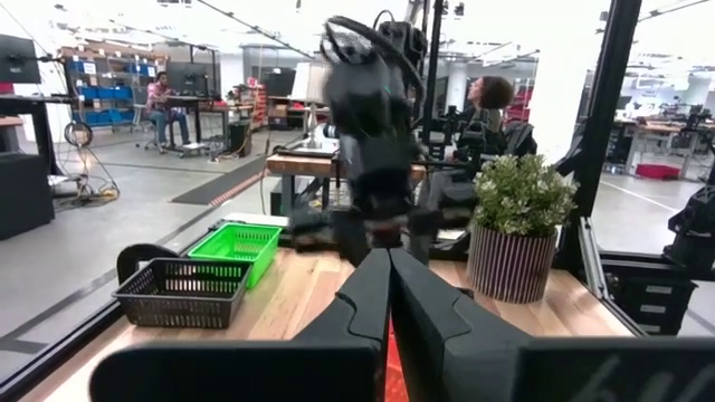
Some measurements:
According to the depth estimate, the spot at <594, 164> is 0.65 meters from the camera.
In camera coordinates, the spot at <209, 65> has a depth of 4.78 meters.
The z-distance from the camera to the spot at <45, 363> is 0.39 meters.
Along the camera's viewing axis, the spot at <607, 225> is 3.16 meters out.
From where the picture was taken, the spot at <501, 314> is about 0.55 meters away.
